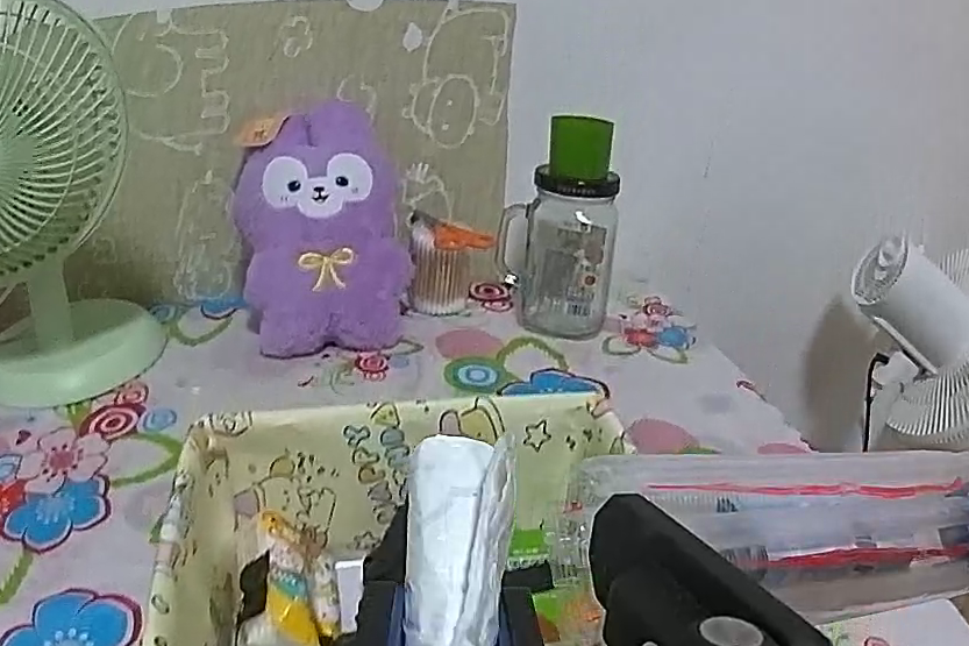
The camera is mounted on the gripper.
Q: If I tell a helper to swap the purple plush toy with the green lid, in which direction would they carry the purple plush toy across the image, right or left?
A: Right.
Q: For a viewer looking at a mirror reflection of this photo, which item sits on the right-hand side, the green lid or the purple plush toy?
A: The purple plush toy.
